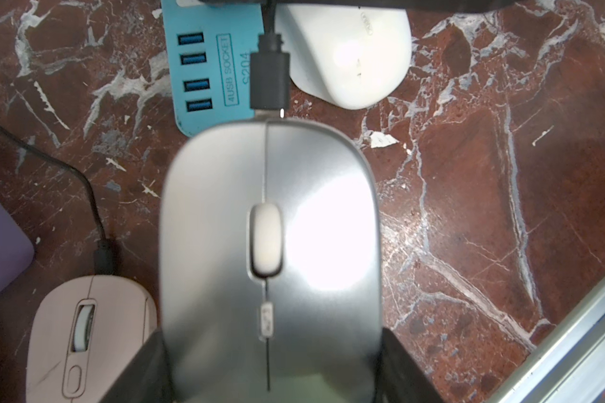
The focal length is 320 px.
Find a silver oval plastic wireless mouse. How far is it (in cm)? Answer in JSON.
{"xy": [271, 242], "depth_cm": 7.6}
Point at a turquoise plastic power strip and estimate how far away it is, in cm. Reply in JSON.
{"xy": [211, 33], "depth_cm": 16.0}
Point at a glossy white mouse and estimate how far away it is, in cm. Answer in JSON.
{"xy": [93, 323], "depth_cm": 15.5}
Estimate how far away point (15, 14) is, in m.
0.186
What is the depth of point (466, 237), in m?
0.193
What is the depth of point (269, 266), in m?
0.076
